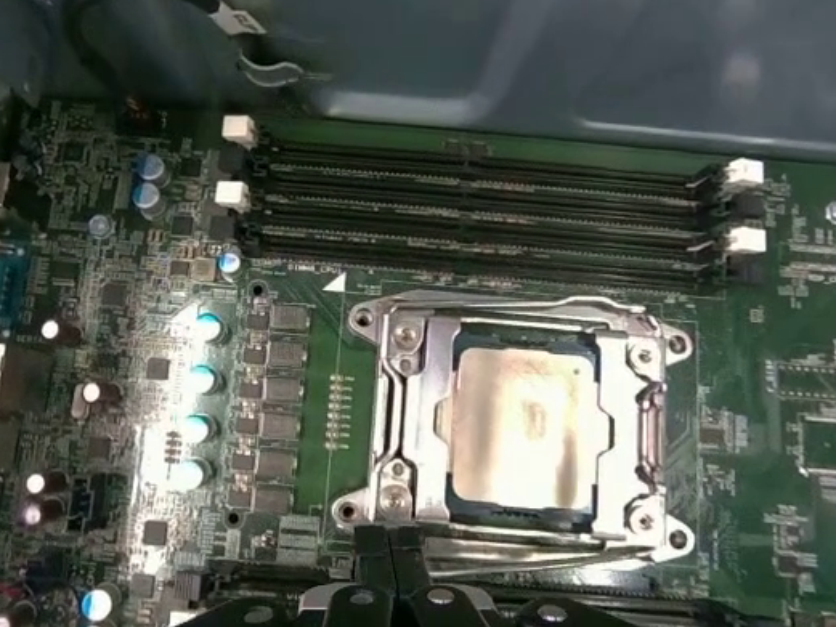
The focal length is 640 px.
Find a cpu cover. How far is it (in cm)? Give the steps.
Location: (401, 384)
Edge pixels: (373, 432), (661, 432)
Size in pixels = 661 - 373 = 288 px
Real size ≈ 8.2 cm
Depth = focal length * real size / size in pixels = 640 * 8.2 / 288 = 18.2 cm
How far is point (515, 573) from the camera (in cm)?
17.6
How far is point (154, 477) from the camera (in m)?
0.181
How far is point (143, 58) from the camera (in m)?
0.176
